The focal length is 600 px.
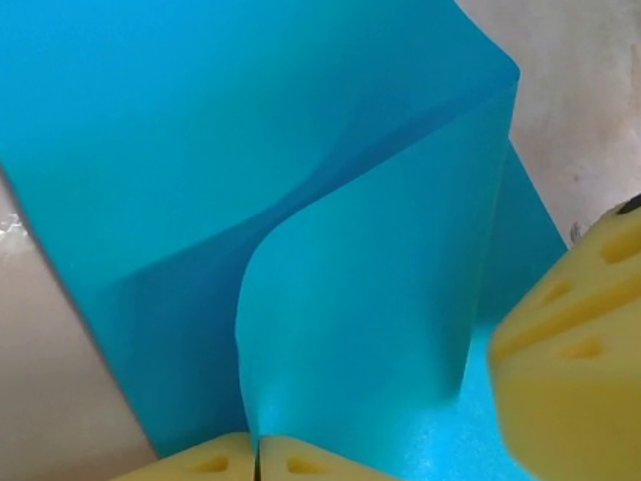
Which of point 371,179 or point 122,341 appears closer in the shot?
point 122,341

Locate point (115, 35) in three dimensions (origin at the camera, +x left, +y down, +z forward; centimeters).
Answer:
(3.0, -3.0, 8.6)

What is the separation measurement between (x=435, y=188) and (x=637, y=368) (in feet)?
0.21

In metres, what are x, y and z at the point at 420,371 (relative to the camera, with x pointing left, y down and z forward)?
(-0.019, 0.025, 0.119)

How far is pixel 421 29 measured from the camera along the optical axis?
126 mm

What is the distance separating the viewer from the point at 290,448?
0.08m

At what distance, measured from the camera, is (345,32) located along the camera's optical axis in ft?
0.37

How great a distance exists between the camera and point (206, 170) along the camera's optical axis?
9.4 centimetres

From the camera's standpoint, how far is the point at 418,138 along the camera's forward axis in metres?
0.12

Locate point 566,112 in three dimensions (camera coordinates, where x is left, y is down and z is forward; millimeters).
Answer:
(-61, -32, 158)

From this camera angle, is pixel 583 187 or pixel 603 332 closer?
pixel 603 332

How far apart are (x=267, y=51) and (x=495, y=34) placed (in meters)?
0.06

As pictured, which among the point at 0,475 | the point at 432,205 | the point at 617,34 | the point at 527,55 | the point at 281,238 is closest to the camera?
the point at 0,475

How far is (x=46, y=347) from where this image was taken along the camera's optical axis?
0.255 feet

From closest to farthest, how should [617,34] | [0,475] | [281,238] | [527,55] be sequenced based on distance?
1. [0,475]
2. [281,238]
3. [527,55]
4. [617,34]

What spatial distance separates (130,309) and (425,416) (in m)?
0.06

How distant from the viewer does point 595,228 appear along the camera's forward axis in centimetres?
11.3

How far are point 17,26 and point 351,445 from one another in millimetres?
85

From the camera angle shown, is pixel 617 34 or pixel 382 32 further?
pixel 617 34

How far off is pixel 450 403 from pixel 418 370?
0.037 ft

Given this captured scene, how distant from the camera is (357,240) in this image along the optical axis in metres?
0.11

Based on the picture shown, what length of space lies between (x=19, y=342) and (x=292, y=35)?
6.8 centimetres

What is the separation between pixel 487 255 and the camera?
134 mm
